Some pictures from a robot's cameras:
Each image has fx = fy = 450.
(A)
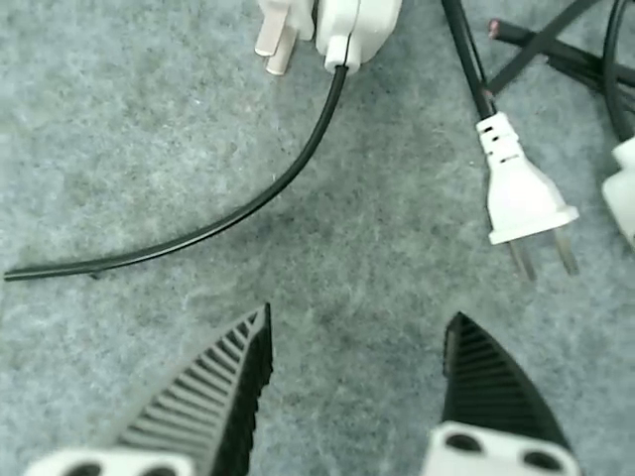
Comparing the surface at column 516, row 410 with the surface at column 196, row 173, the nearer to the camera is the surface at column 516, row 410.
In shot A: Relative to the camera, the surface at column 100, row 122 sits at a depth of 12cm.
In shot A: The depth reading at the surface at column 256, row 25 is 12cm.
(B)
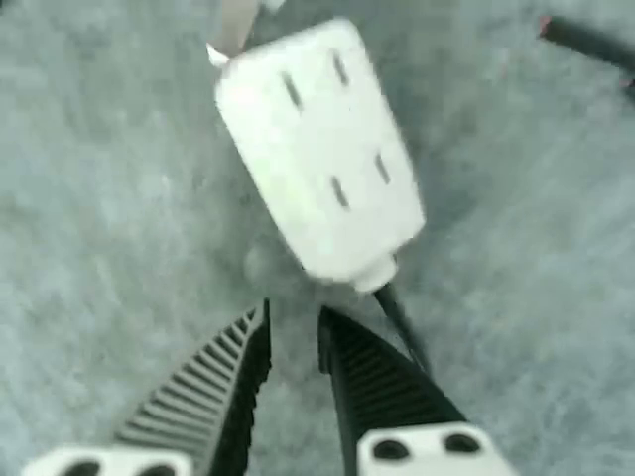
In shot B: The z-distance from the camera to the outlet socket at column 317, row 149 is 7cm.
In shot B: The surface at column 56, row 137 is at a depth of 10cm.
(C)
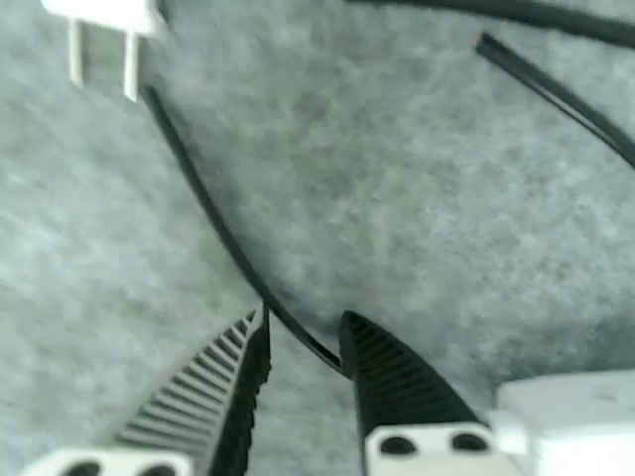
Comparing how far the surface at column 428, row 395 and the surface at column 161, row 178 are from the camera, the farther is the surface at column 161, row 178.
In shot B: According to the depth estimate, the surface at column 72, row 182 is 10cm from the camera.
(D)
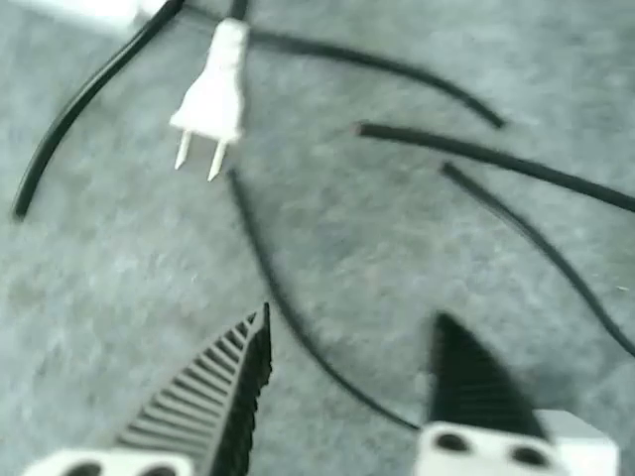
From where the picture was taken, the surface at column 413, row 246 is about 16cm away.
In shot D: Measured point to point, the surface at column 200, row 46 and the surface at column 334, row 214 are 7cm apart.
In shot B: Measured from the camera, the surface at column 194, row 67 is 10cm away.
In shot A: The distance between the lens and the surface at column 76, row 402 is 12cm.
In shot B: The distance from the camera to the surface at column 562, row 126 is 11cm.
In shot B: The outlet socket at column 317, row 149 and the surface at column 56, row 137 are 7cm apart.
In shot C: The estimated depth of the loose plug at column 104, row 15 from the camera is 9cm.
